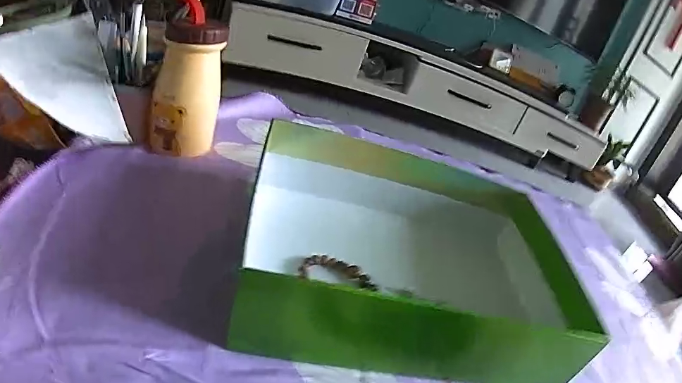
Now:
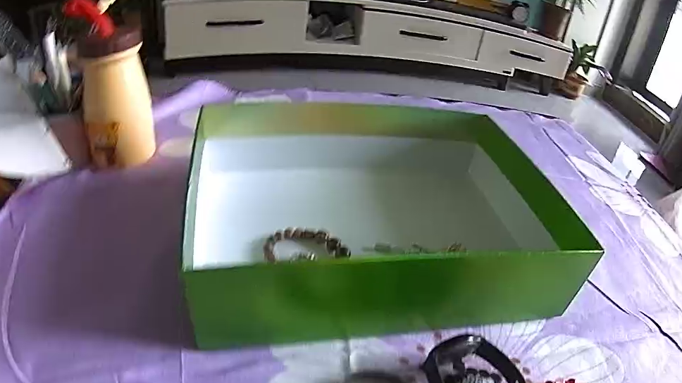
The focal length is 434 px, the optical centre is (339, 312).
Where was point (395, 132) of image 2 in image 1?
[438, 189]
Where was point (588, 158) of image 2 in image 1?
[605, 252]
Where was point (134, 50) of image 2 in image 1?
[219, 46]
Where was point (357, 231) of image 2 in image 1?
[387, 273]
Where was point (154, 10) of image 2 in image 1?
[221, 9]
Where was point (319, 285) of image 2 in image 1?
[351, 314]
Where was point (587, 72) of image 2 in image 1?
[615, 168]
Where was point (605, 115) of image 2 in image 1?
[623, 213]
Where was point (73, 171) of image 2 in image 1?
[129, 144]
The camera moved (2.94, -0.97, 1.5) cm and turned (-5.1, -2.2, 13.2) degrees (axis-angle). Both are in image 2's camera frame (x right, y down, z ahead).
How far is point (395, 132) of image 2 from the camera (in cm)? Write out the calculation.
In image 1: (438, 189)
Lens distortion: too large to triangulate
Depth by eye ≈ 38.5 cm
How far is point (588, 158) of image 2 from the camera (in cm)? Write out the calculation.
In image 1: (605, 252)
Lens distortion: too large to triangulate
Depth by eye ≈ 54.4 cm
